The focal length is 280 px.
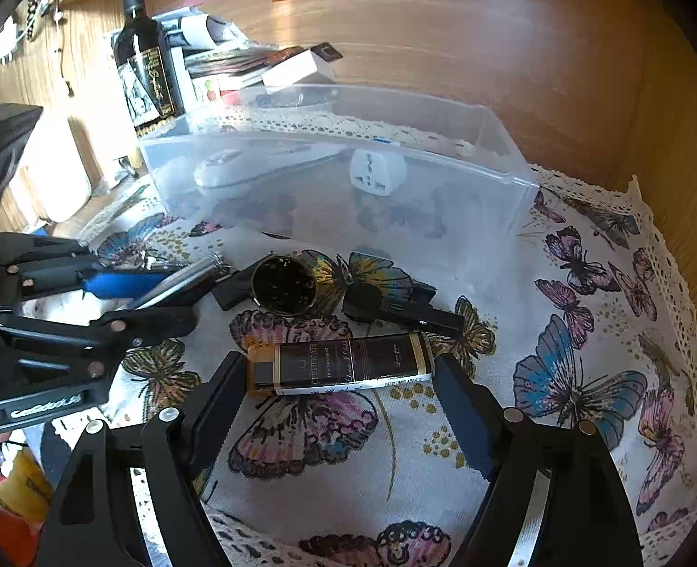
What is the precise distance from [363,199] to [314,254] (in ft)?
0.15

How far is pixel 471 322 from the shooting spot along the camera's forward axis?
0.464ft

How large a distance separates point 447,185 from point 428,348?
0.07m

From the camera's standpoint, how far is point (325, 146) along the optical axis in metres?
0.12

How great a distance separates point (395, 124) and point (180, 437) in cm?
30.4

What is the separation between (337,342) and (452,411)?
0.06 metres

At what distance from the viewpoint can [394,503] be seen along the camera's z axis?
83 mm

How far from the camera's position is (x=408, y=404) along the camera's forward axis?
113mm

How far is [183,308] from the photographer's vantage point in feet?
0.43

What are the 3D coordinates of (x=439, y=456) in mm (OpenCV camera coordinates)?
(38, 71, 97)

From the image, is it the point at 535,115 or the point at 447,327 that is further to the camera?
the point at 535,115

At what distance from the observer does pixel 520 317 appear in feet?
0.47

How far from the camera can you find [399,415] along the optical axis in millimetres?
110

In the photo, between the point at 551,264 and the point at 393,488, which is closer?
the point at 393,488

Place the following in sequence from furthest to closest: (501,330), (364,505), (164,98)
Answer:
(164,98) → (501,330) → (364,505)

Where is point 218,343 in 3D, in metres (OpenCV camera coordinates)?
(-0.066, 0.030, 0.130)

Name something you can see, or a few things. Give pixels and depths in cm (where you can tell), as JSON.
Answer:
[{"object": "dark brown labelled bar", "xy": [342, 363], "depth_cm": 11.1}, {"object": "white adapter", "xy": [377, 172], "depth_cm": 12.5}, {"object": "wine bottle", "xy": [147, 82], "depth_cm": 19.7}, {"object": "silver metal tube", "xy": [189, 275], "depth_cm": 14.7}, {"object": "round dark tin", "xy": [285, 284], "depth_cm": 14.1}, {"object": "clear plastic bin", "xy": [508, 197]}]

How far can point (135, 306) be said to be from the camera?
0.13 m
